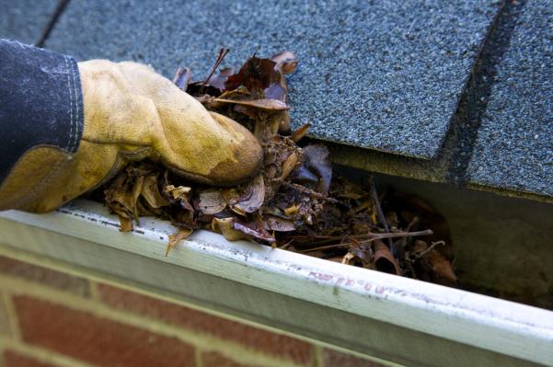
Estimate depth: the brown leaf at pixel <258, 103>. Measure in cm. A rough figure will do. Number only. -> 84
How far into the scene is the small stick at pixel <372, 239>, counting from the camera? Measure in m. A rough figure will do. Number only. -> 0.83
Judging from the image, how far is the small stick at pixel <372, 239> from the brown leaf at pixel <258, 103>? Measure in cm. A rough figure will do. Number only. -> 16
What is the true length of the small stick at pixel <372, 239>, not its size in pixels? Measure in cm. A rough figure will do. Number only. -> 12
